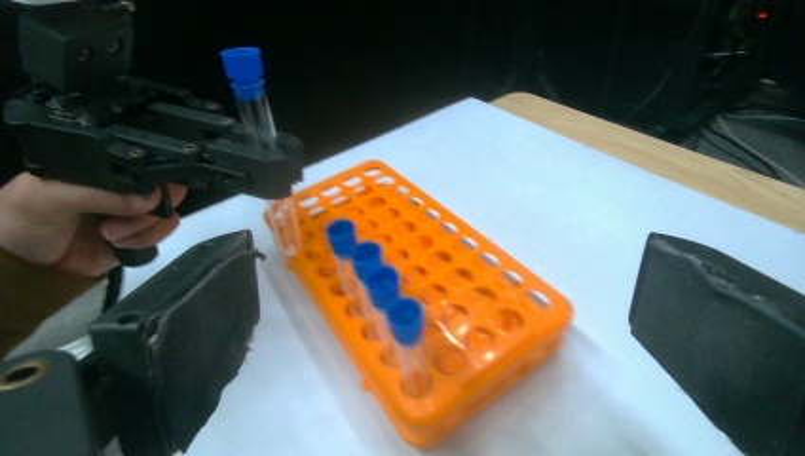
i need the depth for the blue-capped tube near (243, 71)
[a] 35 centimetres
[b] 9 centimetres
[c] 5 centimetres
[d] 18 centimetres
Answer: d
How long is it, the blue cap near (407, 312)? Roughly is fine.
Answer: 2 centimetres
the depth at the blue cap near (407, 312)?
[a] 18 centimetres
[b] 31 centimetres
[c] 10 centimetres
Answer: a
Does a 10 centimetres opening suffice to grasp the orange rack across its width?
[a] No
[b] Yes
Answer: a
